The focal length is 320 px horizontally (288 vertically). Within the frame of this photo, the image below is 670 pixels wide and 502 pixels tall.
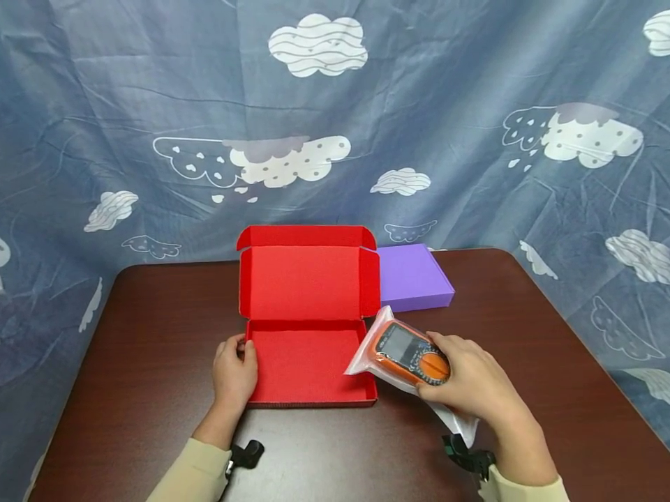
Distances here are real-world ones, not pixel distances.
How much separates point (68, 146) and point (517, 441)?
748 millimetres

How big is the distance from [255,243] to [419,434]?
48.1 cm

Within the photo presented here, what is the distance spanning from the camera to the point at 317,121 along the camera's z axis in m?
0.496

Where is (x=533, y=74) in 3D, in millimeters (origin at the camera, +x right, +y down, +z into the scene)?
(329, -328, 580)

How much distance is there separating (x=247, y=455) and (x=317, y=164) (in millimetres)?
534

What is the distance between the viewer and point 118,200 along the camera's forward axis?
1.909 ft

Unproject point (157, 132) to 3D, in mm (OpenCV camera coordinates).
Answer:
(-273, -204, 471)

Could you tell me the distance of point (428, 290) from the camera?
2.311ft

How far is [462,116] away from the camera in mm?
632

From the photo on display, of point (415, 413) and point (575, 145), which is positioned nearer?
point (415, 413)

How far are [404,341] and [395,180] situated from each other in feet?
1.281

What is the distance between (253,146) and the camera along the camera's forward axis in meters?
0.499

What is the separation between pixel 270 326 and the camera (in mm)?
648

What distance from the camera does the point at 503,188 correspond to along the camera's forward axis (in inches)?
30.58

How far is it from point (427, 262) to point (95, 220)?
26.95 inches

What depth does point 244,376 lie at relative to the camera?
50.8 centimetres

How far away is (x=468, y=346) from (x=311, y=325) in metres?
0.296

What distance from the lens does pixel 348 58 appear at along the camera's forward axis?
435 mm

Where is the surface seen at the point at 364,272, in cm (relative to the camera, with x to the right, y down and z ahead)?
(5.7, 4.7, 64.7)

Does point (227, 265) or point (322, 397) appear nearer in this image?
point (322, 397)

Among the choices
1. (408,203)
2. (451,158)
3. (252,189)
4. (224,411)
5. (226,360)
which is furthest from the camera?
(408,203)

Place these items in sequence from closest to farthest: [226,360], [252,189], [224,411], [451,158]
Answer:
[224,411], [226,360], [252,189], [451,158]
